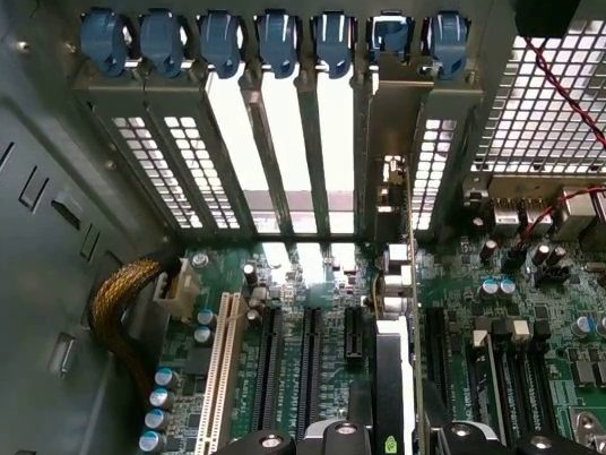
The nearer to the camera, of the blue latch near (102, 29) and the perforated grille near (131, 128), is the blue latch.
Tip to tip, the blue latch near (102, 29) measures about 0.8 in.
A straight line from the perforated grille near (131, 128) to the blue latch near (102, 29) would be 1.5 in long.
